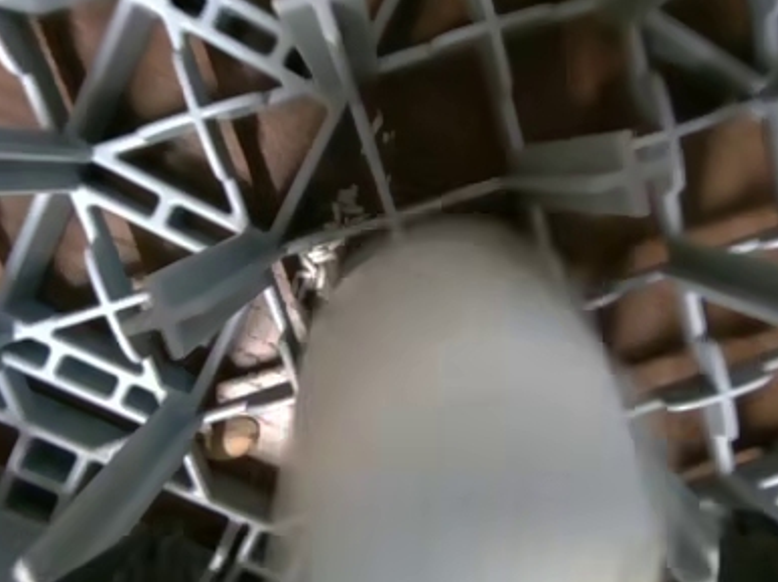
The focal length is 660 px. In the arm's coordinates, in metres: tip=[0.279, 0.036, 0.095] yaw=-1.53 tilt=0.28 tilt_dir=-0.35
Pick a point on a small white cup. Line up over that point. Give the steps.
Small white cup: pixel (472, 458)
Going straight down, the gripper lands at: (440, 549)
Offset right in the image ≈ 0.005 m
Offset up in the image ≈ 0.011 m
Image right, in the arm's axes = (cos(yaw), sin(yaw)) = (cos(-1.53), sin(-1.53)) = (0.041, -0.999)
Image up, in the arm's axes = (-sin(yaw), cos(yaw)) = (0.999, 0.041)
Move = offset right × image right + offset up × image up = 0.005 × (0.041, -0.999) + 0.011 × (0.999, 0.041) = (0.011, -0.005) m
Goal = tip + move = (0.279, 0.036) + (0.011, -0.005) = (0.290, 0.031) m
Distance to move = √(0.011² + (-0.005)²) = 0.012 m
Lined up to begin with (within 0.02 m)? 0.012 < 0.02, so yes
